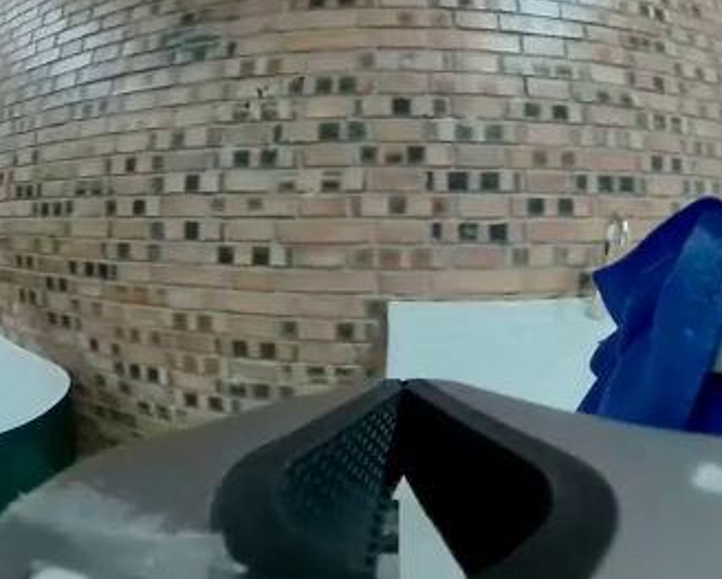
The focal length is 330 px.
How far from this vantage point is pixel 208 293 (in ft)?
2.76

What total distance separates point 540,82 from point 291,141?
24.89 inches

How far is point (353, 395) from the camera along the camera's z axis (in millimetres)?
104

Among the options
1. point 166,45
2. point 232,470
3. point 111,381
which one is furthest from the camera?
point 111,381

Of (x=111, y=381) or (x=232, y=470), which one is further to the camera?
(x=111, y=381)

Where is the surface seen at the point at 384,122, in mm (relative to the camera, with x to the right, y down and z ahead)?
(49, -383, 695)

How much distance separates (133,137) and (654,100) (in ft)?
4.80

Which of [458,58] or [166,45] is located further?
[166,45]

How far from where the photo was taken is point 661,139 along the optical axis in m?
0.61

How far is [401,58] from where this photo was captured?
656 mm

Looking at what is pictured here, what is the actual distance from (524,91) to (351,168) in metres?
0.47

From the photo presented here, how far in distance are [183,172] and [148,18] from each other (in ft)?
1.74

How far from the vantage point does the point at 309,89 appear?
699 millimetres

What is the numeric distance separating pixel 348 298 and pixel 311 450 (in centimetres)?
72.1

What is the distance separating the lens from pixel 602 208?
675 mm

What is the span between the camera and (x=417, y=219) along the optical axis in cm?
73.4

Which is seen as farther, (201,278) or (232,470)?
(201,278)

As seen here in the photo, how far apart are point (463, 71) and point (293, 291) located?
0.67 meters

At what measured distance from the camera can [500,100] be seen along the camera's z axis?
25.55 inches

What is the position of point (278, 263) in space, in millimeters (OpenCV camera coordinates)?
(-199, -60, 798)

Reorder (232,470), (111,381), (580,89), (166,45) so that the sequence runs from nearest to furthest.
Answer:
(232,470) → (580,89) → (166,45) → (111,381)

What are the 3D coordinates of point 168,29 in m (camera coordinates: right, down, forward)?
(-0.587, -0.711, 0.708)

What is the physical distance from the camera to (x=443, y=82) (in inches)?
25.85
